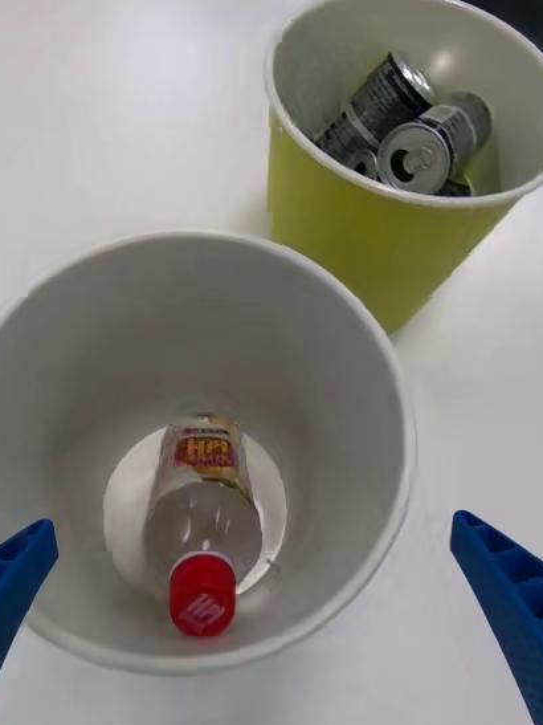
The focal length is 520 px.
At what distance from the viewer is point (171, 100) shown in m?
0.627

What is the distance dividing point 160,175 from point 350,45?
0.802 feet

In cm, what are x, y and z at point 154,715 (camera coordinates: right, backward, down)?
(-8.5, -36.2, 25.6)

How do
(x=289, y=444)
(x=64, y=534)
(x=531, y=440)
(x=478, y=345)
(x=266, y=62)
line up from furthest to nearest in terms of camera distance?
(x=478, y=345) > (x=531, y=440) > (x=289, y=444) > (x=266, y=62) > (x=64, y=534)

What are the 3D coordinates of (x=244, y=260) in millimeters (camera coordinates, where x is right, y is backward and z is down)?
(-15, -287, -56)

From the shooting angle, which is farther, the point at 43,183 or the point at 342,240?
the point at 43,183

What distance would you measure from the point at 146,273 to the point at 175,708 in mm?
311

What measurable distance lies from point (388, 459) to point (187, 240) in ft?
0.501

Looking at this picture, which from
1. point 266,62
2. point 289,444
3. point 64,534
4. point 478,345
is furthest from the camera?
point 478,345

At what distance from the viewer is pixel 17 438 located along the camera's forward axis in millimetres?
263

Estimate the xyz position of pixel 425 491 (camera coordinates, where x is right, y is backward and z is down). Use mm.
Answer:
(137, -460, 114)

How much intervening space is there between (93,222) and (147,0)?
38.8 centimetres

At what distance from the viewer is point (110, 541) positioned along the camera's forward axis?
37.2cm

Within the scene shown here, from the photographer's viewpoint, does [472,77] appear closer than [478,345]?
Yes

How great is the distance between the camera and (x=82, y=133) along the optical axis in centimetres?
58.4

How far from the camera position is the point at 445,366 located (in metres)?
0.519

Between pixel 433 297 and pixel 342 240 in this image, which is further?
pixel 433 297

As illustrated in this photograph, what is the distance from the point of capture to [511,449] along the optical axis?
19.19 inches

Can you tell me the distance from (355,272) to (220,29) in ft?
1.634

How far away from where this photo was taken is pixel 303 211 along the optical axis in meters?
0.366

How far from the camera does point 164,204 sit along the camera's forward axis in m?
0.553

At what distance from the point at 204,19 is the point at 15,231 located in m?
0.416

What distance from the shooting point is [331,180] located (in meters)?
0.318
